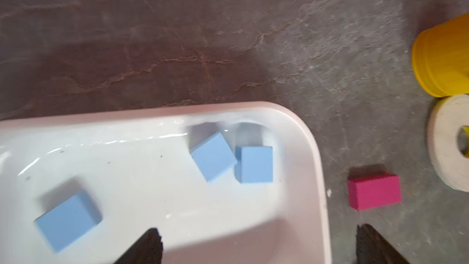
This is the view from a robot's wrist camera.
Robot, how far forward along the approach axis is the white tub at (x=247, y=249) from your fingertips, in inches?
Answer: About 3.1 inches
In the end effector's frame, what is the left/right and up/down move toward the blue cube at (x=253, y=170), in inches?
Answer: 0.2 inches left; 2.0 inches down
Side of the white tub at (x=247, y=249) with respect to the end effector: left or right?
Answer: Left
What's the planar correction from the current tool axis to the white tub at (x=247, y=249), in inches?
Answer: 0.5 inches left; 5.0 inches down
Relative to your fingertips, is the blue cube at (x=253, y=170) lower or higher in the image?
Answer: Higher
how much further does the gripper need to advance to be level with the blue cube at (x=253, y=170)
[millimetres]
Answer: About 95 millimetres
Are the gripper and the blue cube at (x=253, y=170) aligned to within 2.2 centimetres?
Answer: No
